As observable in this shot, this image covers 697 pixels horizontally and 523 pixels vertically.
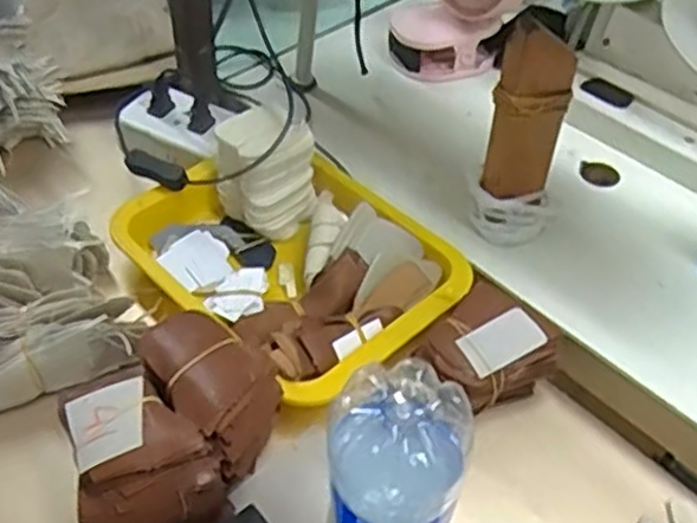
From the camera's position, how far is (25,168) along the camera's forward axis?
2.486ft

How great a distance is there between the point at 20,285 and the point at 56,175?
22.0 centimetres

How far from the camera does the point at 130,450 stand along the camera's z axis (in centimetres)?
43.2

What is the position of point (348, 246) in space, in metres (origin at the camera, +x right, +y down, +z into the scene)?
(-0.001, -0.012, 0.606)

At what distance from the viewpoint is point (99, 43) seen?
2.605ft

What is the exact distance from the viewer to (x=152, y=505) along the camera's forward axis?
0.43 m

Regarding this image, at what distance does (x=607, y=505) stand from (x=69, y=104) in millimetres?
605

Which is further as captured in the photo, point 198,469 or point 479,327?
point 479,327

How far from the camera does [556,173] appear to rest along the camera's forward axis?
0.68 metres

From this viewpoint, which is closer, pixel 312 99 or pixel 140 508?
pixel 140 508

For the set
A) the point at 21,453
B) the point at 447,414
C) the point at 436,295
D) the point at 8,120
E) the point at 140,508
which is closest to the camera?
the point at 447,414

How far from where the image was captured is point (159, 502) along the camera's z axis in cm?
43.5

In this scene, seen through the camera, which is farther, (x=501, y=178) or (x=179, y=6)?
(x=179, y=6)

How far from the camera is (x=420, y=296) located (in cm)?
59.5

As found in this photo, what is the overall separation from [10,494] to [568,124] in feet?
1.84

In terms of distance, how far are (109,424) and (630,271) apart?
413 millimetres

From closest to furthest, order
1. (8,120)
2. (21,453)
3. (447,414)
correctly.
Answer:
(447,414)
(21,453)
(8,120)

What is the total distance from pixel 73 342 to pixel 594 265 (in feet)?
1.31

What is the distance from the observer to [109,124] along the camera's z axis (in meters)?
0.76

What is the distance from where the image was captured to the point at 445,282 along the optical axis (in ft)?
1.96

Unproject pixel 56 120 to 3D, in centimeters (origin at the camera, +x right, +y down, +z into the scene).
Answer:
(-28.8, -13.9, 74.2)

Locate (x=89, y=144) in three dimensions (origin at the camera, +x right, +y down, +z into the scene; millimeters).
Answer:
(-258, -116, 751)

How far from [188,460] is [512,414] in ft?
0.80
